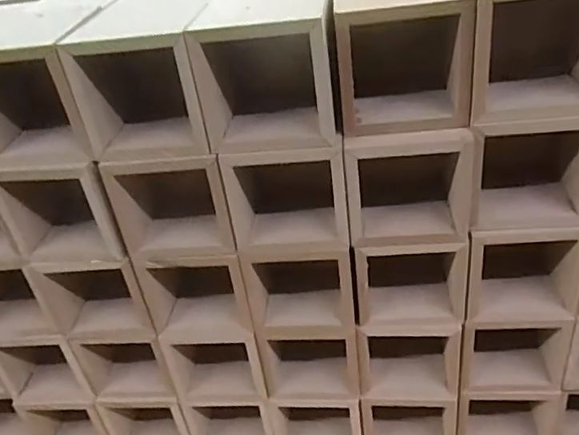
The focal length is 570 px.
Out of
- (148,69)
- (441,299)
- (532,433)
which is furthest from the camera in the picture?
(532,433)

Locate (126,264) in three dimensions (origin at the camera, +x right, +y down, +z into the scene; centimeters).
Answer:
(-9.2, 2.7, 32.2)

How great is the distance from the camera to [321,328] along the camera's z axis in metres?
0.345

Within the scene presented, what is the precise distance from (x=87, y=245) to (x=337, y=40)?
203 mm

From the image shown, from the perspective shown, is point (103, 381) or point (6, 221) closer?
point (6, 221)

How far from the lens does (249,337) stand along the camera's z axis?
0.347 meters

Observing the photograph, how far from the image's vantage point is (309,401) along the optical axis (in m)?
0.379

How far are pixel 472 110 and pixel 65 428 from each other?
0.384 metres

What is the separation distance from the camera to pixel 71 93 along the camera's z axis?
270mm

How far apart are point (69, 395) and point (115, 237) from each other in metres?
0.190

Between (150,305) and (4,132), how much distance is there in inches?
4.93

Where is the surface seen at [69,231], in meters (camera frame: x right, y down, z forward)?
(-0.138, 0.009, 0.355)

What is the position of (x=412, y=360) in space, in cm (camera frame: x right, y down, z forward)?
(8.4, 9.7, 38.7)

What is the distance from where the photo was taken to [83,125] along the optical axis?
0.279 metres

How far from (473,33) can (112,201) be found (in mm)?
195

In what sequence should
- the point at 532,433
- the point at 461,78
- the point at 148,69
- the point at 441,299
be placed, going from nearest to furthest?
the point at 461,78
the point at 148,69
the point at 441,299
the point at 532,433

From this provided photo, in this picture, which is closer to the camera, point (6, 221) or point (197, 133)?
point (197, 133)

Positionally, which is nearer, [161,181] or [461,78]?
[461,78]

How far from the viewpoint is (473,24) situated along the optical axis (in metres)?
0.246

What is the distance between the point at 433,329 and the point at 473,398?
0.068m

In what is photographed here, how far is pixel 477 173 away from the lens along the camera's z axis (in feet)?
0.912

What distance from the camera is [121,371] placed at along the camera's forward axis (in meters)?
0.410

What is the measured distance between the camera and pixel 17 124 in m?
0.313
